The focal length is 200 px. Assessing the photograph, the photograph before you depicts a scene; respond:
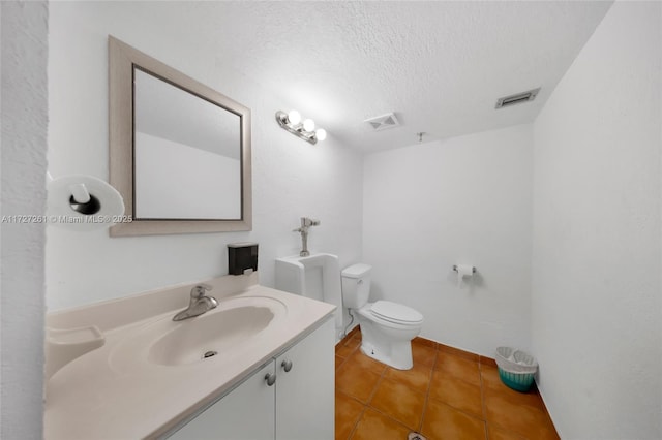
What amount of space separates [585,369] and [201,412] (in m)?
1.51

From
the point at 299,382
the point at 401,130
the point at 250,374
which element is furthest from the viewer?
the point at 401,130

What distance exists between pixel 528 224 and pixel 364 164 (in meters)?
1.51

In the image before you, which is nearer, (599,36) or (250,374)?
(250,374)

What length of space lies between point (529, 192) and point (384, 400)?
1848mm

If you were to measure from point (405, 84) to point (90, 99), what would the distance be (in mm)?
1415

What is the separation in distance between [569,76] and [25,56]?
1.86m

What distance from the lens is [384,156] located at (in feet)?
7.17

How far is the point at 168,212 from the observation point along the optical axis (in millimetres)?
873

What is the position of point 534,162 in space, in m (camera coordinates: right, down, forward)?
(1.53, -0.43, 1.54)

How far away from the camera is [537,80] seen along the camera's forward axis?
1.14 m

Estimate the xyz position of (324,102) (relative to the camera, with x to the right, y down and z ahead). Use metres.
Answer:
(-0.05, -0.80, 1.39)

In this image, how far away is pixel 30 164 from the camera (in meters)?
0.25

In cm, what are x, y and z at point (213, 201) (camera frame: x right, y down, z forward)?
(-59, -9, 103)

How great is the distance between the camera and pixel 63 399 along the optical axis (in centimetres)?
44

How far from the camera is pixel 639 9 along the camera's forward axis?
65 centimetres

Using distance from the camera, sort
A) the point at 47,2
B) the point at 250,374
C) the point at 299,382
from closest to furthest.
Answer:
the point at 47,2, the point at 250,374, the point at 299,382

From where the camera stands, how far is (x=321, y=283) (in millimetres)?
1618

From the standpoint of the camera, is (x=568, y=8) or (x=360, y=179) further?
(x=360, y=179)

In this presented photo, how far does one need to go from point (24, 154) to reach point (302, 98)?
4.38 ft

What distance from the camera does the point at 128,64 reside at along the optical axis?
772 mm

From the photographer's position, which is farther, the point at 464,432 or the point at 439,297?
the point at 439,297

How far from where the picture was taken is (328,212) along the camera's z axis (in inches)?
70.3
